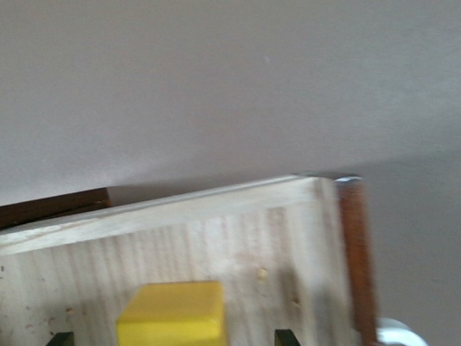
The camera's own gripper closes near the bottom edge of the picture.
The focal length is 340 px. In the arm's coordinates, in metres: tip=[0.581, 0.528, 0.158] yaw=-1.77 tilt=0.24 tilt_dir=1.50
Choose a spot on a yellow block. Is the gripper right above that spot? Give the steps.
Yellow block: pixel (171, 327)
Going straight down, the gripper lands at: (175, 337)
Error right in the picture ≈ -0.001 m
Error up in the picture ≈ 0.007 m
Picture right, in the arm's axes = (cos(yaw), sin(yaw)) = (cos(-1.77), sin(-1.77)) = (-0.198, -0.980)
Picture up, in the arm's axes = (-sin(yaw), cos(yaw)) = (0.980, -0.198)
Move = error right × picture right + error up × picture up = -0.001 × (-0.198, -0.980) + 0.007 × (0.980, -0.198) = (0.007, 0.000) m
Goal = tip + move = (0.581, 0.528) + (0.007, 0.000) = (0.588, 0.528) m
Length of the move = √(0.007² + 0.000²) = 0.007 m
Lined up (within 0.02 m)? 0.007 < 0.02, so yes
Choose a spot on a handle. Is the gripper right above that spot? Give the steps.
Handle: pixel (392, 331)
Going straight down, the gripper lands at: (175, 337)
Error right in the picture ≈ 0.103 m
Error up in the picture ≈ 0.000 m
Picture right, in the arm's axes = (cos(yaw), sin(yaw)) = (cos(-1.77), sin(-1.77)) = (-0.198, -0.980)
Picture up, in the arm's axes = (-sin(yaw), cos(yaw)) = (0.980, -0.198)
Move = error right × picture right + error up × picture up = 0.103 × (-0.198, -0.980) + 0.000 × (0.980, -0.198) = (-0.020, -0.101) m
Goal = tip + move = (0.581, 0.528) + (-0.020, -0.101) = (0.561, 0.427) m
Length of the move = √((-0.020)² + (-0.101)²) = 0.103 m
Lined up (within 0.02 m)? 0.103 ≥ 0.02, so no
